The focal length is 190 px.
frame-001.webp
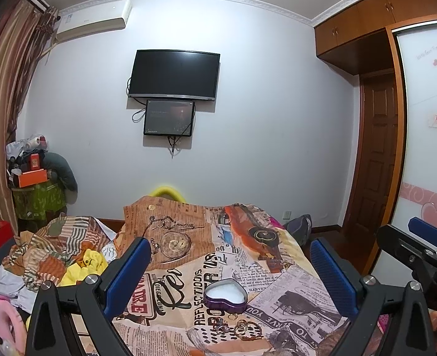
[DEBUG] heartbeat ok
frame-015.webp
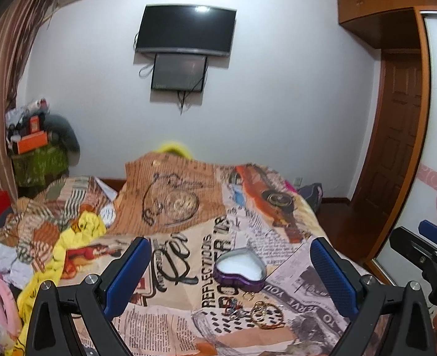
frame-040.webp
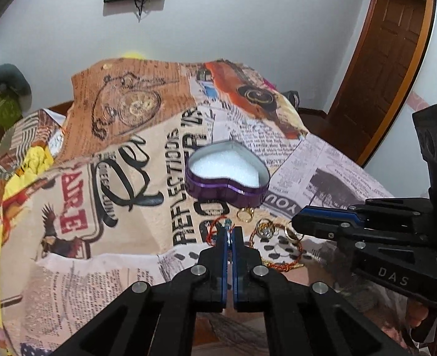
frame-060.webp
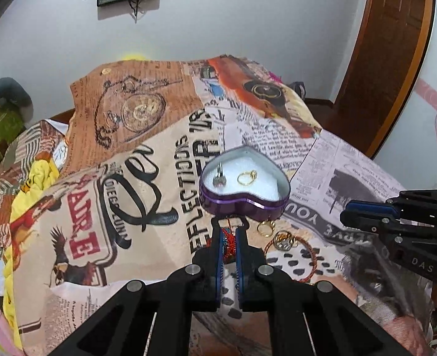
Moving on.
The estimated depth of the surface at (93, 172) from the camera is 0.33 meters.
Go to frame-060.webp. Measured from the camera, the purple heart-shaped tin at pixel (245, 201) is 0.19 meters away.
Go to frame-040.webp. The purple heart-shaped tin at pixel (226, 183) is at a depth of 0.21 meters.
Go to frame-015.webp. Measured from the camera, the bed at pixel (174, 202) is 0.68 meters away.
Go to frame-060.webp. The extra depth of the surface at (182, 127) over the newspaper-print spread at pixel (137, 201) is 0.07 meters.
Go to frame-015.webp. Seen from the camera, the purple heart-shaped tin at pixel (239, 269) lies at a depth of 0.34 meters.
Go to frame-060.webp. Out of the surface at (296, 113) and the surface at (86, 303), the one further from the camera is the surface at (296, 113).
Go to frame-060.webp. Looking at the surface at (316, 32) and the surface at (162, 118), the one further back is the surface at (316, 32).
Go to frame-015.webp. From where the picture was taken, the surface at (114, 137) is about 1.39 meters away.
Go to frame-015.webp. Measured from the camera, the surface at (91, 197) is 0.84 meters away.
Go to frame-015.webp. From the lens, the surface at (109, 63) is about 1.15 meters away.
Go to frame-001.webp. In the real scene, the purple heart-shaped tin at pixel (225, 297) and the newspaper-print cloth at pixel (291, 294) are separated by 0.17 meters, point to point.
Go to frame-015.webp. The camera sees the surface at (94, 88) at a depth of 1.20 meters.
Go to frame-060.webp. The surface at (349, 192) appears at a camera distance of 0.23 meters.
